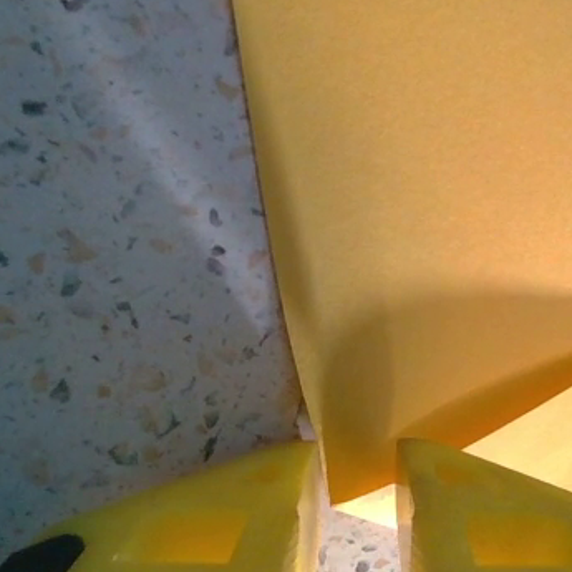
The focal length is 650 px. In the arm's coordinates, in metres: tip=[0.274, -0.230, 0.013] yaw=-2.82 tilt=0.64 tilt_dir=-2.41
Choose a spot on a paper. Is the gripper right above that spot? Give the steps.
Paper: at (481, 88)
Spot straight below the gripper: (348, 465)
Gap right in the image ~ 0.023 m
Gap up in the image ~ 0.054 m
Image right, in the arm's axes = (cos(yaw), sin(yaw)) = (cos(-2.82), sin(-2.82)) = (-0.949, -0.316)
Image up, in the arm's axes = (-sin(yaw), cos(yaw)) = (0.316, -0.949)
Move = gap right * image right + gap up * image up = 0.023 * (-0.949, -0.316) + 0.054 * (0.316, -0.949) = (-0.005, -0.059) m
Goal = tip + move = (0.274, -0.230) + (-0.005, -0.059) = (0.269, -0.289) m
Length of the move = sqrt((-0.005)**2 + (-0.059)**2) = 0.059 m
Lined up (within 0.02 m)? 0.059 >= 0.02, so no
